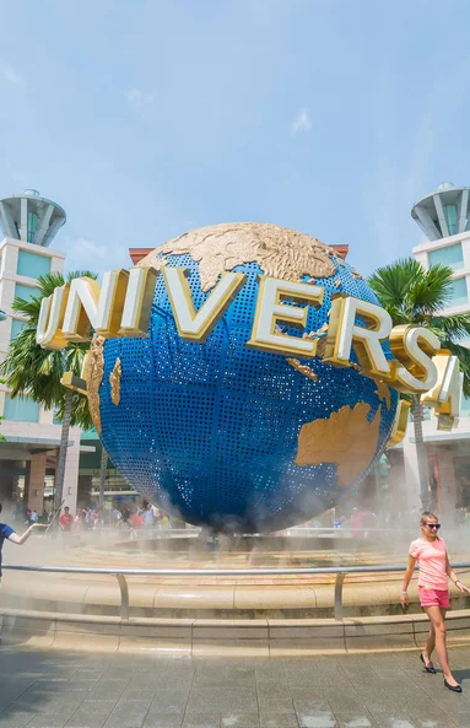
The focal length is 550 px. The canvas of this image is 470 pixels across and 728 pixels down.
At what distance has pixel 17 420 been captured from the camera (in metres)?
30.9

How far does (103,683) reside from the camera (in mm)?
4364

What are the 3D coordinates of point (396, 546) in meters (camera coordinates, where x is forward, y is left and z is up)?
(9.47, -2.76, -3.12)

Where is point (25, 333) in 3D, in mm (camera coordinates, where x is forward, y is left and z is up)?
(17656, 6684, 979)

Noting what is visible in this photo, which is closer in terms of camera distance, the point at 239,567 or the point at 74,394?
the point at 239,567

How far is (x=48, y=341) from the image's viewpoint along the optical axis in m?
8.57

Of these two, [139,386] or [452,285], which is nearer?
[139,386]

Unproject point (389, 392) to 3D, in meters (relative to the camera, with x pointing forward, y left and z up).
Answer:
(8.65, -2.41, -0.44)

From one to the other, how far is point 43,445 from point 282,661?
2593 centimetres

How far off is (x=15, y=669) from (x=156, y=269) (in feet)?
16.5

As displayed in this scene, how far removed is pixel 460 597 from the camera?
5.83 metres

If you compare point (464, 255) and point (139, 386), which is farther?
point (464, 255)

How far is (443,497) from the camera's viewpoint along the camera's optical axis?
31.5 m

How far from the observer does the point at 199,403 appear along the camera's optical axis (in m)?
7.56

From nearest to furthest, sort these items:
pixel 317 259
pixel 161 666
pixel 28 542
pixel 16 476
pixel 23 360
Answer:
pixel 161 666, pixel 317 259, pixel 28 542, pixel 23 360, pixel 16 476

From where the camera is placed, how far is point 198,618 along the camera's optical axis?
217 inches

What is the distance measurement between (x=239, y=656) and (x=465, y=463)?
3010 centimetres

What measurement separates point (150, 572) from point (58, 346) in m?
4.56

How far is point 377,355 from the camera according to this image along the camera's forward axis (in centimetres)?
745

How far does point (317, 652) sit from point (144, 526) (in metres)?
15.6

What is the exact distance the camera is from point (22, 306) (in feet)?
55.9

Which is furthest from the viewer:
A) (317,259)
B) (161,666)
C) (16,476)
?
(16,476)

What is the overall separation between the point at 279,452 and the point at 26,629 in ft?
12.1
